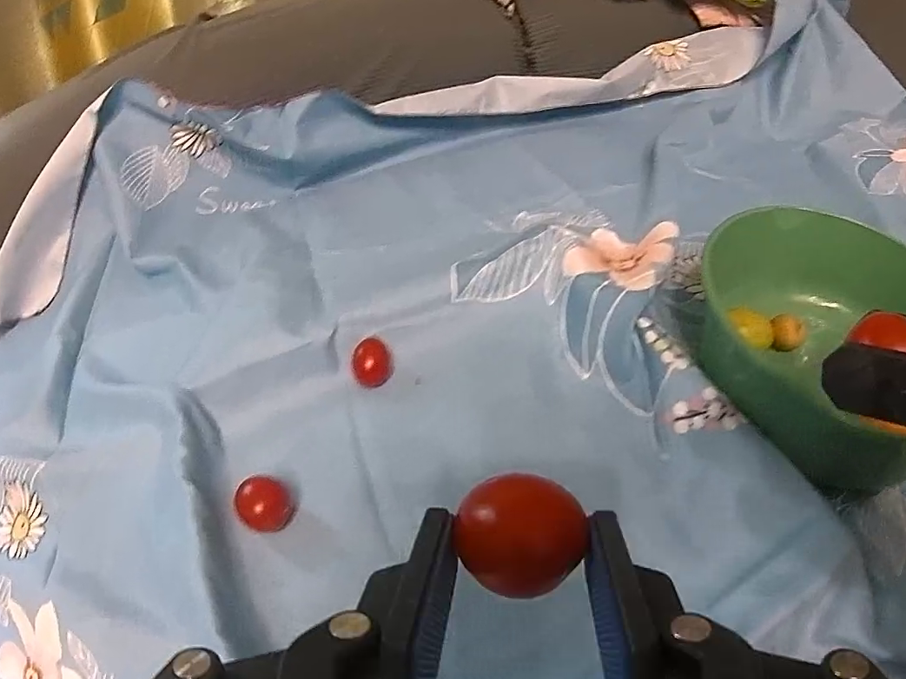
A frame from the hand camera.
Would you mind estimating how wide the red tomato at (518, 528) is, in cm?

2.8

Estimate how far from the lens the red tomato at (518, 528) is. Answer in cm.

10.7

Of the yellow-green fruit at (788, 332) and the cloth at (233, 249), which is a longer way from the camera?

cloth

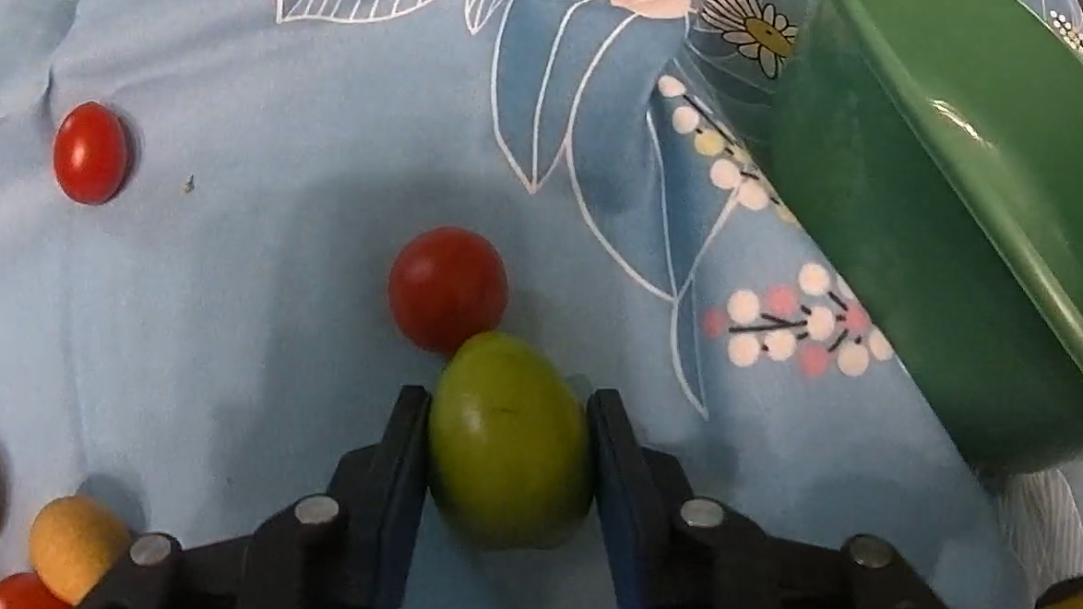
Would you mind estimating how wide the green fruit at (507, 432) is, in cm?

2.9

Estimate how far from the lens the green bowl at (984, 195) is. Answer in cm.

7.5

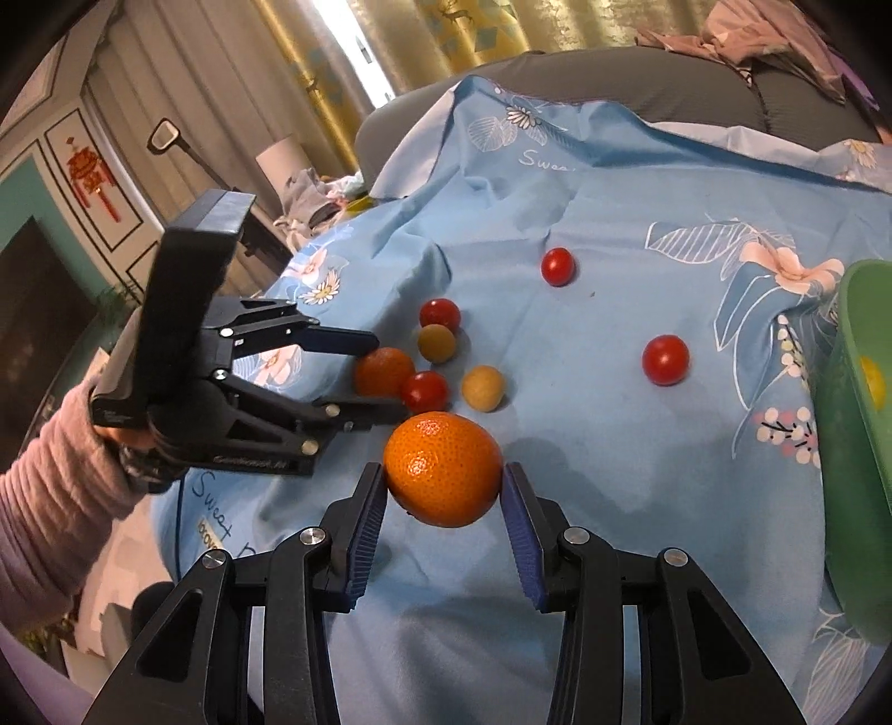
Would you mind estimating how wide the yellow-green fruit at (484, 383) is, in cm?

2.5

Estimate how far from the lens the yellow-green fruit at (484, 383) is. Answer in cm.

19.3

